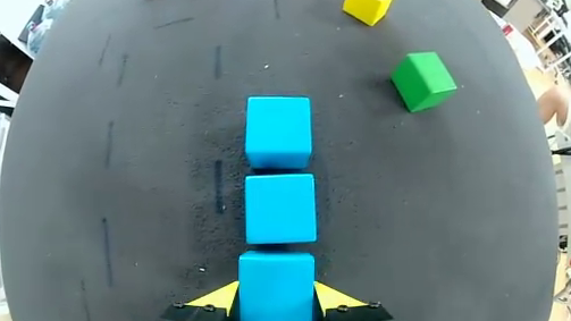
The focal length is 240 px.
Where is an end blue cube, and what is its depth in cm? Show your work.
Location: (276, 280)
Endpoints: (238, 288), (315, 288)
Size in pixels = 315 - 238 = 77 px
Physical size ≈ 3.0 cm
Distance = focal length * physical size / size in pixels = 240 * 3.0 / 77 = 9.4 cm
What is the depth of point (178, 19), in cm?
15.2
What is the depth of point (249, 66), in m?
0.143
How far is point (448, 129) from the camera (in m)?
0.137
